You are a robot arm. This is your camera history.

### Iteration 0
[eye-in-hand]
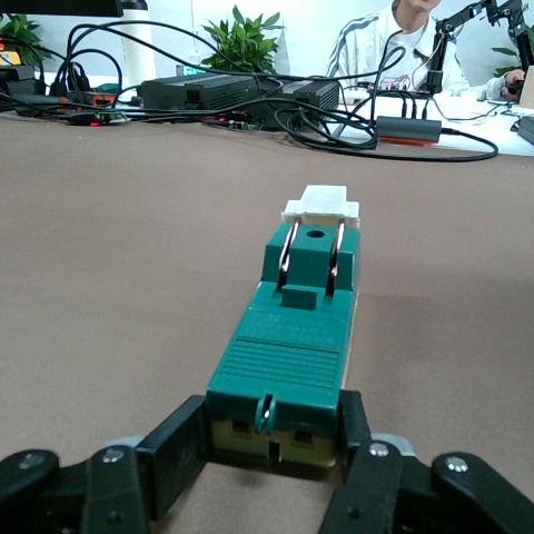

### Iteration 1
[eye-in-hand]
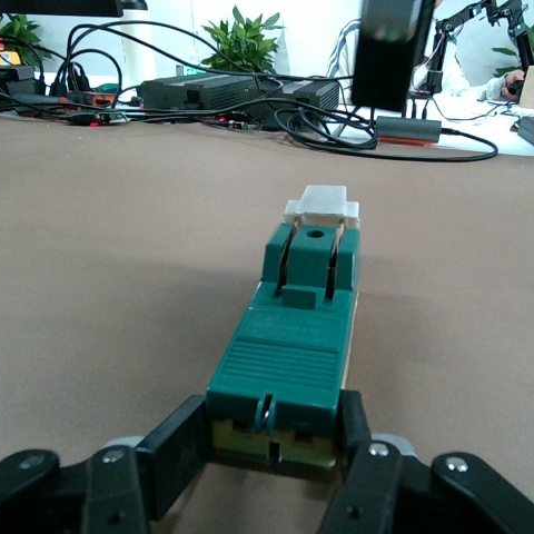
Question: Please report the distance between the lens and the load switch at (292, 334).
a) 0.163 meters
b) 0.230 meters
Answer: a

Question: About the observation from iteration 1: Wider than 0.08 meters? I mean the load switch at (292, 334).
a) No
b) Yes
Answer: a

